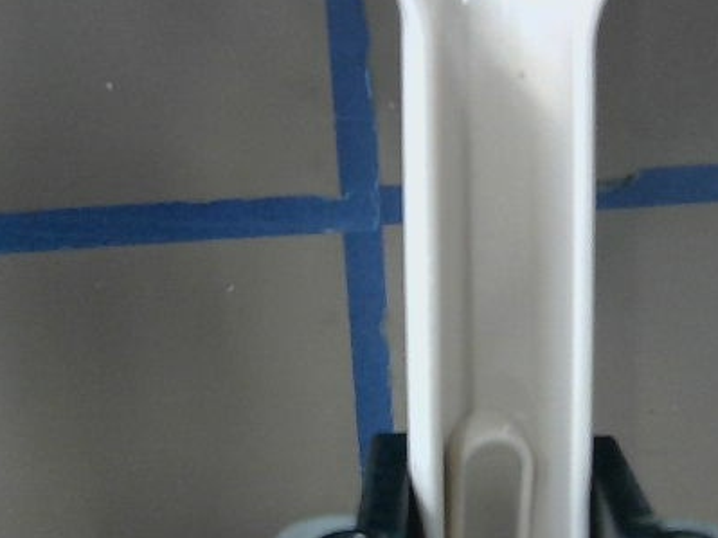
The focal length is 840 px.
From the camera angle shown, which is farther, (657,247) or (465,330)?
(657,247)

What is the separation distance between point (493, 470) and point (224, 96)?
106mm

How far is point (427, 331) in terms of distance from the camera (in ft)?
0.47

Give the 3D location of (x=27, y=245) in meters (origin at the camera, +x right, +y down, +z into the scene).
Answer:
(-0.078, -0.005, 0.208)

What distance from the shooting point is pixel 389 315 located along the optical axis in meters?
0.22

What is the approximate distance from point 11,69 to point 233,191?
2.14 inches

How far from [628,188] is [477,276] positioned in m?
0.07

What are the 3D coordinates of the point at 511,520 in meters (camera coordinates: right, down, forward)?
(0.028, 0.046, 0.152)

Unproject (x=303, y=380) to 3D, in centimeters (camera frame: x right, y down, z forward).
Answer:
(-1.4, 2.9, 22.0)

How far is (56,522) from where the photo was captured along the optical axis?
0.752ft

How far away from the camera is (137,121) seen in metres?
0.20

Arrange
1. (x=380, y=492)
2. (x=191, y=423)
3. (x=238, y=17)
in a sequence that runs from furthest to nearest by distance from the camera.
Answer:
(x=191, y=423) → (x=238, y=17) → (x=380, y=492)

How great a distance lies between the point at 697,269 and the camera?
214 millimetres

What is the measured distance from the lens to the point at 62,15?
0.19 m

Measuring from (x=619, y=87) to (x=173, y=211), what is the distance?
0.11 meters

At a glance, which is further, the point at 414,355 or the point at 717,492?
the point at 717,492

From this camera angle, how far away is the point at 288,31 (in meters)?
0.20

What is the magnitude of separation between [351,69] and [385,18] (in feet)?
0.04

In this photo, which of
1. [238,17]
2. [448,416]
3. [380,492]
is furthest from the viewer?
[238,17]

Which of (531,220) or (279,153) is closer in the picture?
(531,220)

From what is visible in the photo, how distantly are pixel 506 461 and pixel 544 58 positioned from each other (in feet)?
0.24

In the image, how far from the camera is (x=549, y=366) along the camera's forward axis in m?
0.15

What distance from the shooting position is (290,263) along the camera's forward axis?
21.1 cm
